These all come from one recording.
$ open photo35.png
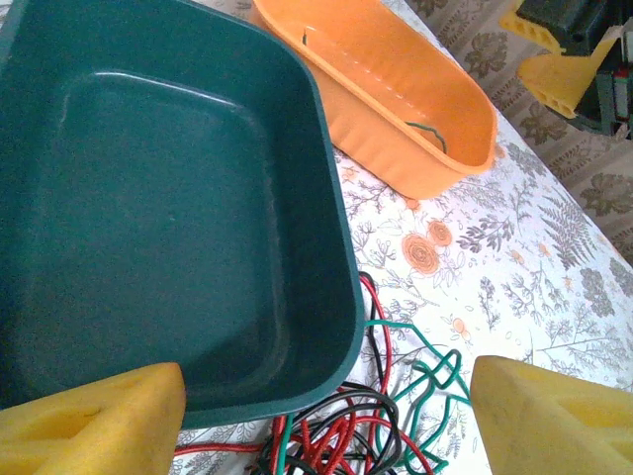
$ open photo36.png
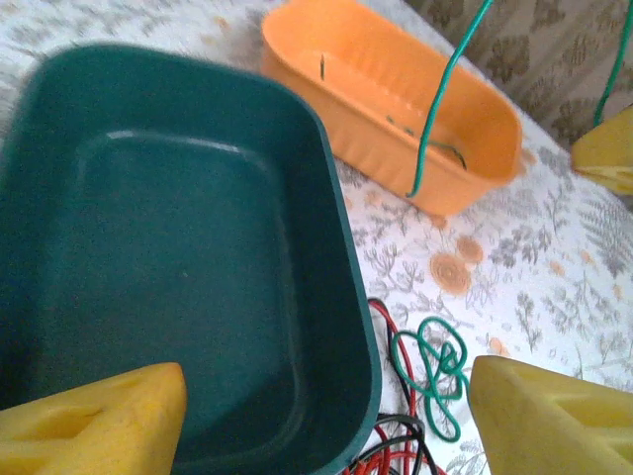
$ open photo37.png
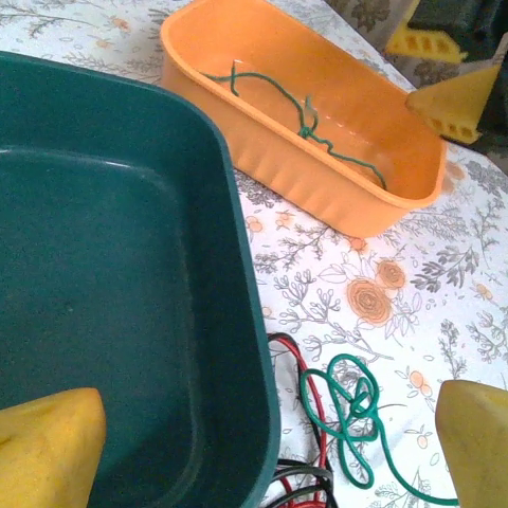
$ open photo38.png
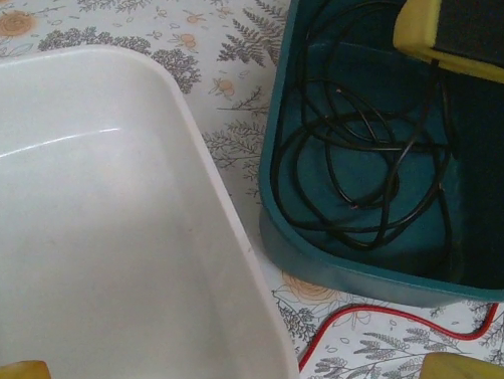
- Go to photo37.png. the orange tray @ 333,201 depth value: 31.2cm
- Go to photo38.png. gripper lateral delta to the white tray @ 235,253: Right: 0.2cm
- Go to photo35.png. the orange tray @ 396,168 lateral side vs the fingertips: Right
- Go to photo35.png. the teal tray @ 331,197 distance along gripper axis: 13.7cm
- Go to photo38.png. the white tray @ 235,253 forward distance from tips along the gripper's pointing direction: 10.0cm
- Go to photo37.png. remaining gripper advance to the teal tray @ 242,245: 12.2cm
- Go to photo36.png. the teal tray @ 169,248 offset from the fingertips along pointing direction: 14.2cm
